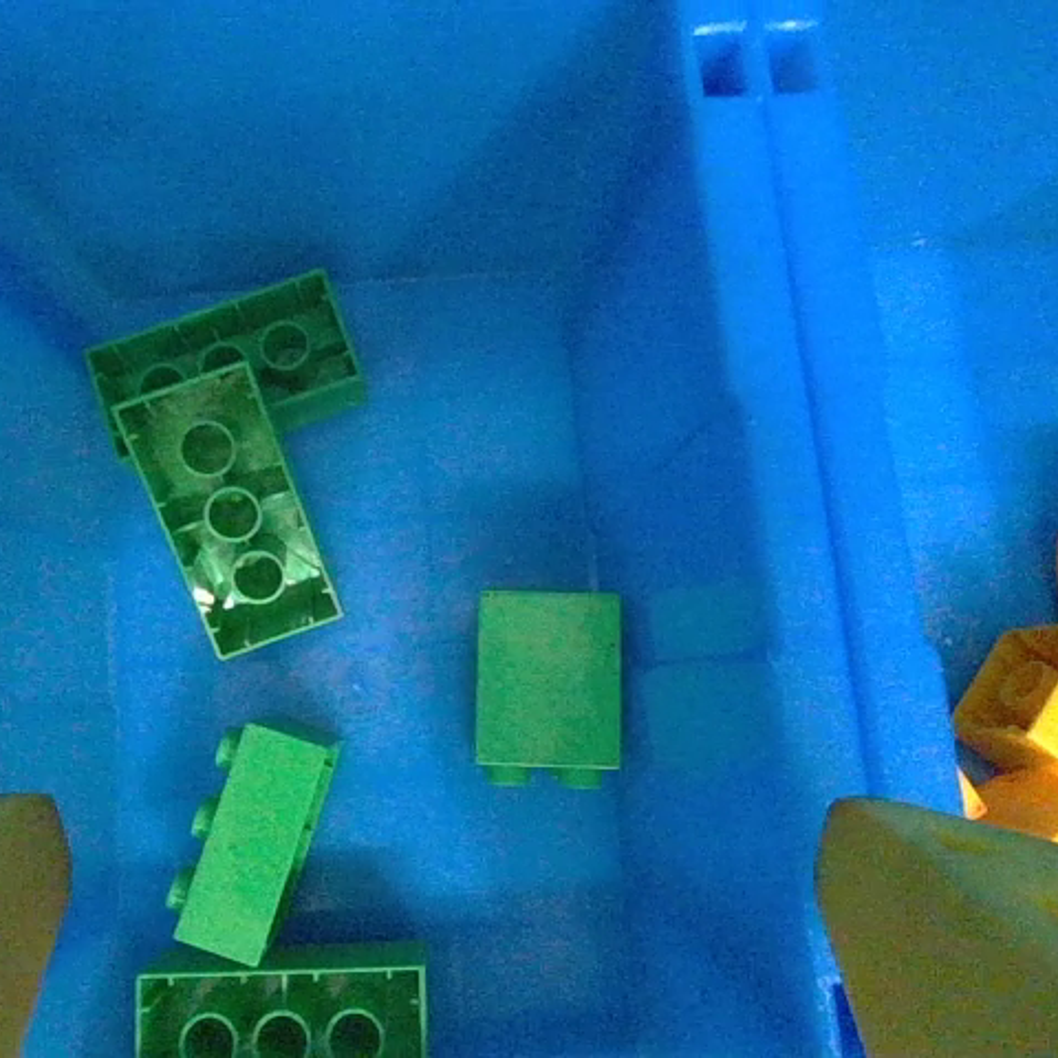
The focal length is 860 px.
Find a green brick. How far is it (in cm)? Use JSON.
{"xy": [232, 898], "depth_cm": 18.0}
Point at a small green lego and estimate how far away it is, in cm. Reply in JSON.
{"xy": [281, 329], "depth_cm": 21.0}
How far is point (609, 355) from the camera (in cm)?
18.8
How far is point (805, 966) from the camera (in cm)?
10.8
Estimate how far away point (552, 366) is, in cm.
23.2
